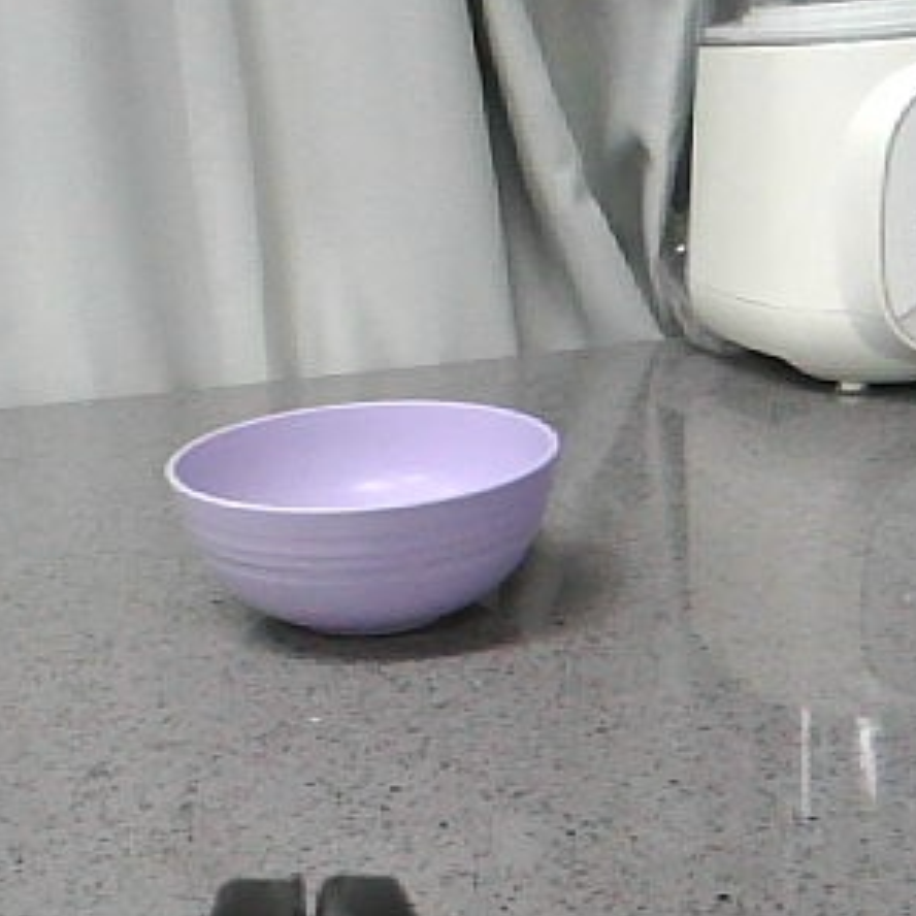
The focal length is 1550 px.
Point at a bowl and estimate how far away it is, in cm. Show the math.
Position in the image: (360, 518)
Edges: (184, 516), (543, 516)
Size in the image = 543 - 184 = 359 px
Actual size: about 11.7 cm
Distance = focal length * actual size / size in the image = 1550 * 11.7 / 359 = 50.5 cm
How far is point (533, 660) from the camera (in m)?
0.502
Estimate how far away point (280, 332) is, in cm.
92.7
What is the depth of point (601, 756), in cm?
43.6
